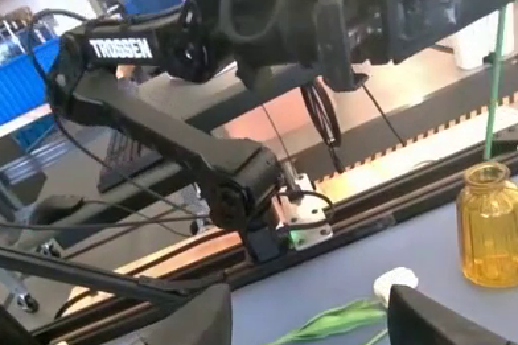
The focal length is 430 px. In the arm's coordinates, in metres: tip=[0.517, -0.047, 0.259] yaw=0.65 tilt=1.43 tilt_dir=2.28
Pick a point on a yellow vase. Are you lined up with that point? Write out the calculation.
Yellow vase: at (494, 230)
Going straight down, the gripper lands: below the picture
Error right in the picture ≈ 0.124 m
Error up in the picture ≈ 0.234 m
Picture right, in the arm's axes = (cos(yaw), sin(yaw)) = (cos(0.65), sin(0.65)) = (0.796, 0.605)
Picture up, in the arm's axes = (-sin(yaw), cos(yaw)) = (-0.605, 0.796)
Move = error right × picture right + error up × picture up = 0.124 × (0.796, 0.605) + 0.234 × (-0.605, 0.796) = (-0.043, 0.261) m
Target = tip + move = (0.517, -0.047) + (-0.043, 0.261) = (0.474, 0.214) m
Distance to move = √((-0.043)² + 0.261²) = 0.265 m
Lined up (within 0.02 m)? 0.265 ≥ 0.02, so no
